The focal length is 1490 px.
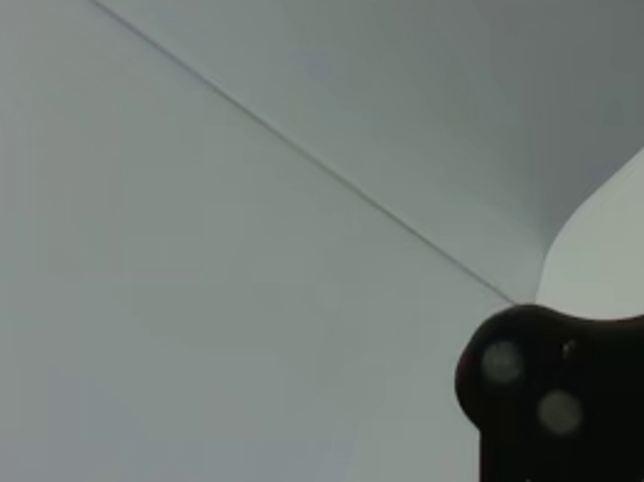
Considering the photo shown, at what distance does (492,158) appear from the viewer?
76.3cm

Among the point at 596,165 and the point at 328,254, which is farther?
the point at 596,165

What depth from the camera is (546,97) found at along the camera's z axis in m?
0.82

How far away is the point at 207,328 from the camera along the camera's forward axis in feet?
1.96

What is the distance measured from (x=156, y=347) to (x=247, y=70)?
0.579ft

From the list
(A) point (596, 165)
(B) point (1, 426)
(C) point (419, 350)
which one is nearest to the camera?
(B) point (1, 426)

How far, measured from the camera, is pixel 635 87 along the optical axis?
2.847ft

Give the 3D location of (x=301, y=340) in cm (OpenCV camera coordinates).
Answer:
(-0.9, 4.1, 62.1)

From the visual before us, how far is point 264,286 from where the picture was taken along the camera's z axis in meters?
0.63

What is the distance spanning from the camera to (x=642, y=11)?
92.2cm

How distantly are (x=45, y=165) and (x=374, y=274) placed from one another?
160 millimetres

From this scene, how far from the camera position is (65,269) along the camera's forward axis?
0.57 m

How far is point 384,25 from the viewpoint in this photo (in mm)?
779

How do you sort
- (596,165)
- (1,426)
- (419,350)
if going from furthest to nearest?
(596,165)
(419,350)
(1,426)

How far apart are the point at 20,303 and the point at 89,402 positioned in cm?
4.6

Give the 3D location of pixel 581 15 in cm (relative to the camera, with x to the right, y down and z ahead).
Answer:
(14.8, -13.0, 88.2)

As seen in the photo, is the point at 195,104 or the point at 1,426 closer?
the point at 1,426

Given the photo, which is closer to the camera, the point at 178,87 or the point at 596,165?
the point at 178,87

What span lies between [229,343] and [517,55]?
0.30m

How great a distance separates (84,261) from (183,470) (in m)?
0.09

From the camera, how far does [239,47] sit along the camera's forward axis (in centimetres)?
70.8

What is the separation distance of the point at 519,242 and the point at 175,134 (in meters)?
0.19

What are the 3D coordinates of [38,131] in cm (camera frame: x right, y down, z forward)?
(-11.6, -4.5, 60.7)
